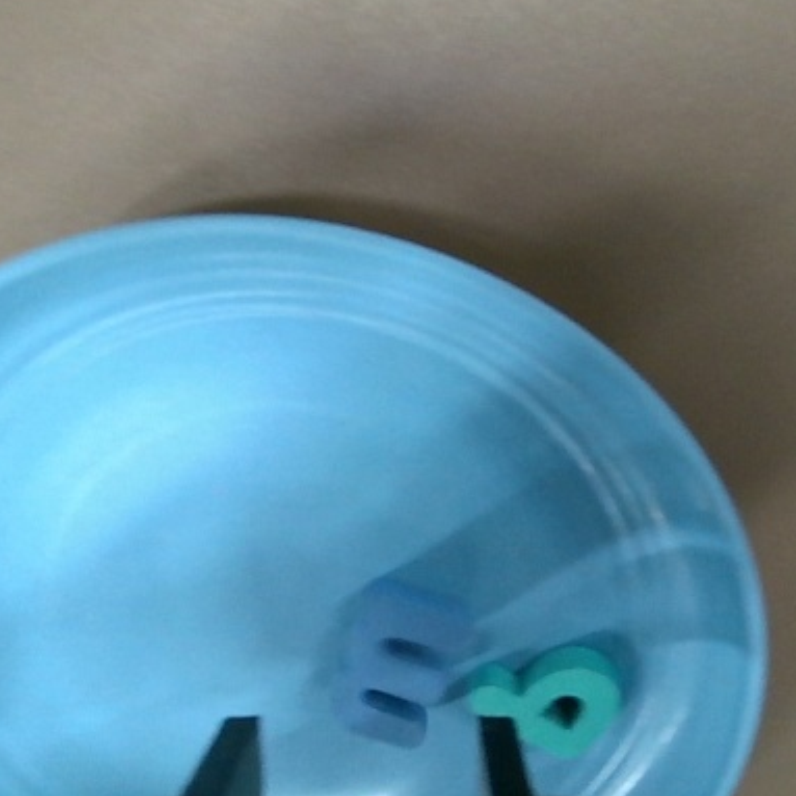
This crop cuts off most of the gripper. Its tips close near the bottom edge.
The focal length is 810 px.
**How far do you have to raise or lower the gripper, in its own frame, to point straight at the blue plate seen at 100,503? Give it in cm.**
The up/down offset of the blue plate seen at 100,503 from the tool axis, in the gripper's frame, is 5.2 cm up.

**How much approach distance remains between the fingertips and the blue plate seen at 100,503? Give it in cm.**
0.7 cm ahead.

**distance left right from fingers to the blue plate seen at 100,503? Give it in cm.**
5.5 cm to the left to line up with the blue plate seen at 100,503.

